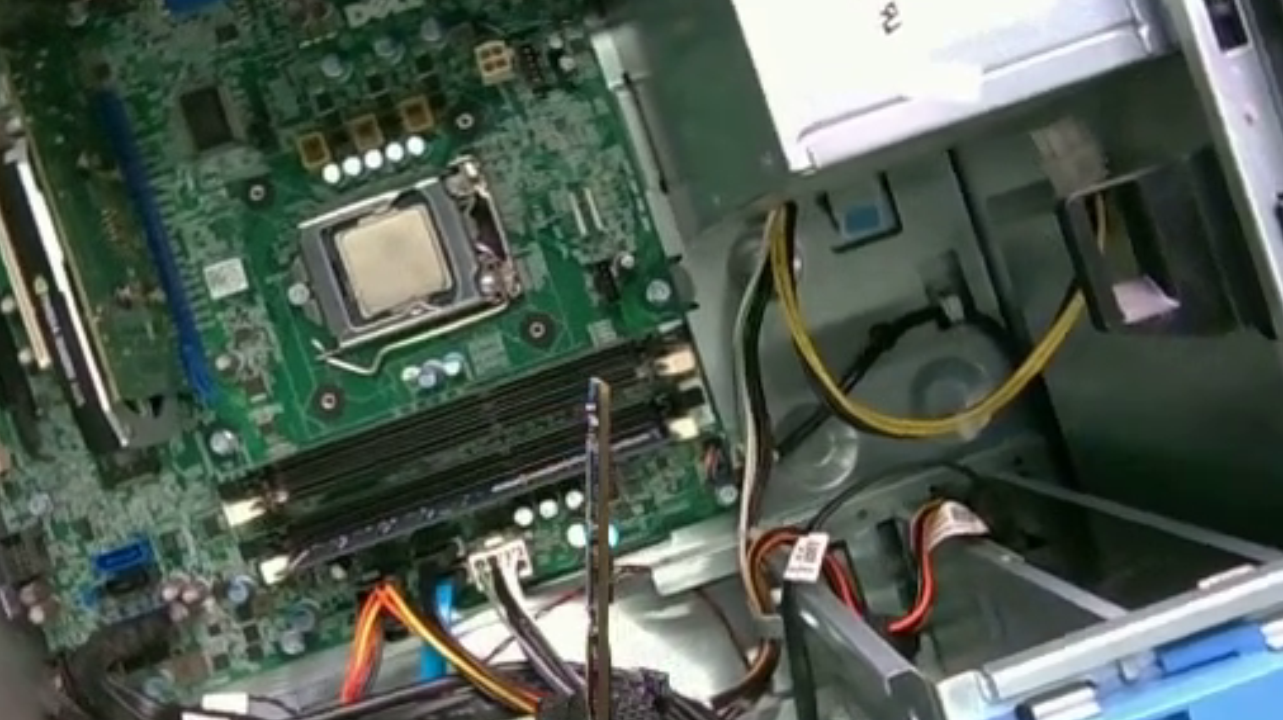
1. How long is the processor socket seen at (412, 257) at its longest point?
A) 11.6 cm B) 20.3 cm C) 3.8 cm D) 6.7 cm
D)
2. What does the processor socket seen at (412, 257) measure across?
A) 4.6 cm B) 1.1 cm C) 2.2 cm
A)
